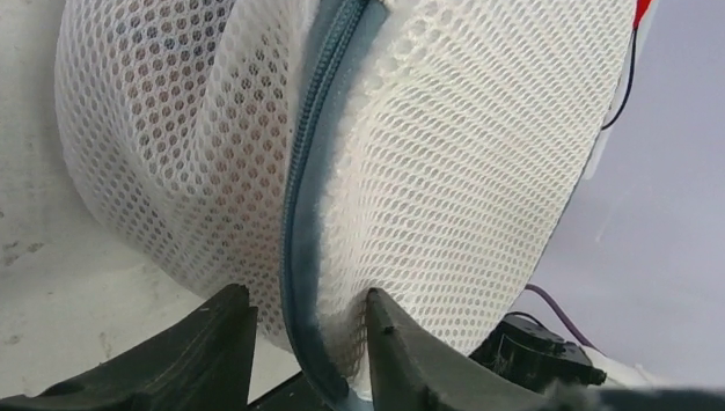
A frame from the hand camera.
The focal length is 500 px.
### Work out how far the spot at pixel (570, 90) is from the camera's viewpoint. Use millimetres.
184 mm

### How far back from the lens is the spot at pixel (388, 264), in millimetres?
140 mm

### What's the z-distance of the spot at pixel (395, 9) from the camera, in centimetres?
10.5 cm

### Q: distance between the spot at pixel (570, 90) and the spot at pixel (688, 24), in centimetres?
56.5 cm

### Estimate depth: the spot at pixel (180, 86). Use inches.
5.3 in

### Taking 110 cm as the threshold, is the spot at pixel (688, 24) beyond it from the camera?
No

